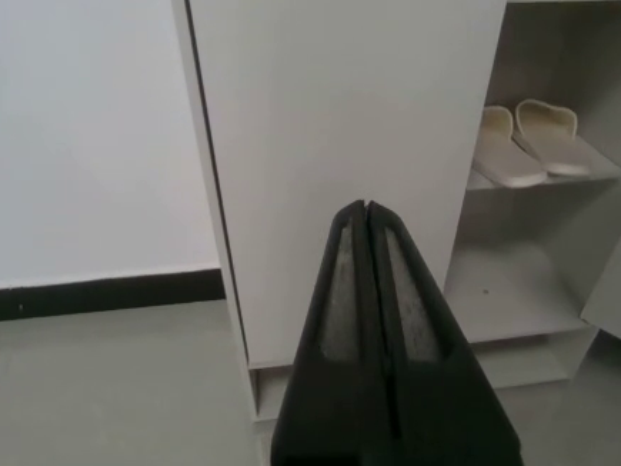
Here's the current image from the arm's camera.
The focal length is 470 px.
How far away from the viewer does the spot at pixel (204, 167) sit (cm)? 44.9
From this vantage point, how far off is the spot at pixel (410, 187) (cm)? 49.8
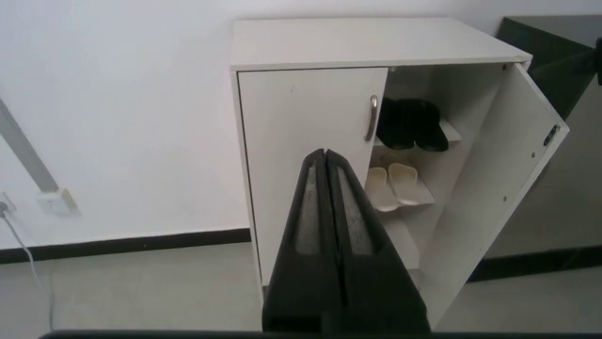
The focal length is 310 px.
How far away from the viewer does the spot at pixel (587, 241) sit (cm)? 113.3
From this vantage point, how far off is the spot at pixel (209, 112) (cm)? 85.4
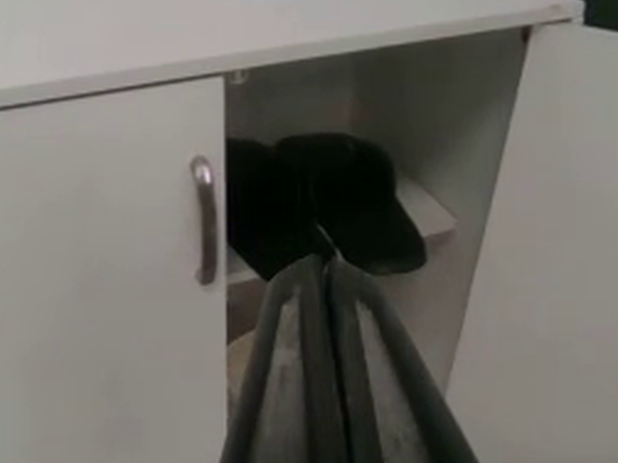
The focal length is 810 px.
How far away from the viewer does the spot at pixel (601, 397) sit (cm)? 79.5
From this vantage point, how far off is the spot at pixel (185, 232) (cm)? 56.8
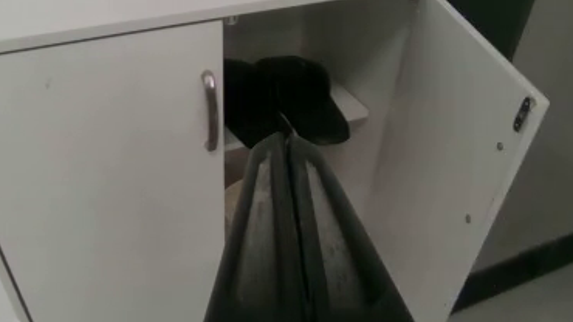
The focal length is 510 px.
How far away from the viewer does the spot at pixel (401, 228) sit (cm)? 83.0
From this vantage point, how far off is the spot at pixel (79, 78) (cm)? 46.9
